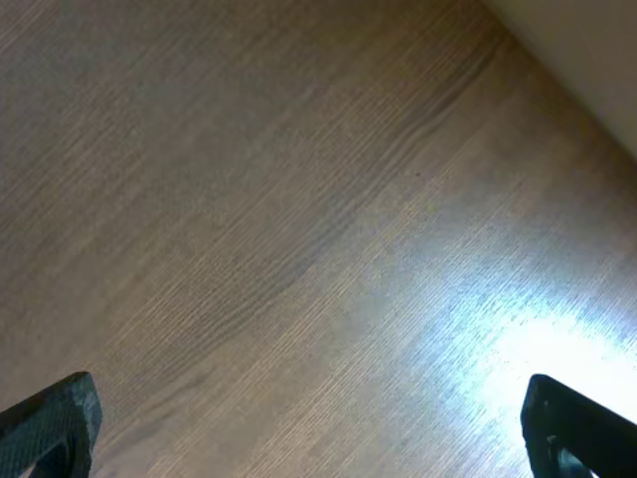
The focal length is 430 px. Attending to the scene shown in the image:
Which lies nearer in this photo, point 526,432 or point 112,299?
point 526,432

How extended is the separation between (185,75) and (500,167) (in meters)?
0.263

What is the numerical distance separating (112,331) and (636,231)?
44.0cm

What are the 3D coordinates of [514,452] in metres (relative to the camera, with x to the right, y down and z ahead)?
(0.163, 0.178, 0.360)

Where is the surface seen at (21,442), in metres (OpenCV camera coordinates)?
(-0.049, 0.034, 0.070)

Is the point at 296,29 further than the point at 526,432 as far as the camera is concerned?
Yes

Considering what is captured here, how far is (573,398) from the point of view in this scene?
0.080m

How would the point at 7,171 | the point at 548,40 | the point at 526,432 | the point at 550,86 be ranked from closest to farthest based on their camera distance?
the point at 526,432 → the point at 7,171 → the point at 548,40 → the point at 550,86

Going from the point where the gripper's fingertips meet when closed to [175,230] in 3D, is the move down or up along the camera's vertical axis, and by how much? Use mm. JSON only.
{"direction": "up", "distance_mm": 41}

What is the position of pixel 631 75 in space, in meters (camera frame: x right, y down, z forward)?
(0.222, -0.117, 0.306)

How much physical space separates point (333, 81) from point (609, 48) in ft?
0.645

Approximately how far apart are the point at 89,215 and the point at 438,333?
0.936 feet

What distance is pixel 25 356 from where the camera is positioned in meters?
0.309

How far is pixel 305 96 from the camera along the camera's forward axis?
0.337 m

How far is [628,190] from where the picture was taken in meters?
0.374

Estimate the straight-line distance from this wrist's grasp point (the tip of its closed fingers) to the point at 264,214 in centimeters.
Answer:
24.7

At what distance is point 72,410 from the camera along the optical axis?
8.4 centimetres

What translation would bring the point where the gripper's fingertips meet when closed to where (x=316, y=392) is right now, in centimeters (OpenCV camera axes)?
(0.0, 8.6, 24.3)

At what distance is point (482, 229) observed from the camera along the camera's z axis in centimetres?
35.6

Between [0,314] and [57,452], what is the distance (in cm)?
29.0

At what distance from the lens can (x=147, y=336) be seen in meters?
0.320

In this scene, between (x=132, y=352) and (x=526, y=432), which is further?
(x=132, y=352)

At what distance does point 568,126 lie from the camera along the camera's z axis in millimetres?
367

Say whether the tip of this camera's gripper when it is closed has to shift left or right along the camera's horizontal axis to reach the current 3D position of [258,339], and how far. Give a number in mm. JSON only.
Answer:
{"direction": "left", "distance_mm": 45}

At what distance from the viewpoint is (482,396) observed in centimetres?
35.6

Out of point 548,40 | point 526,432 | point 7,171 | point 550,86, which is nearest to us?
point 526,432

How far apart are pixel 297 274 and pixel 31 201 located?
0.203 meters
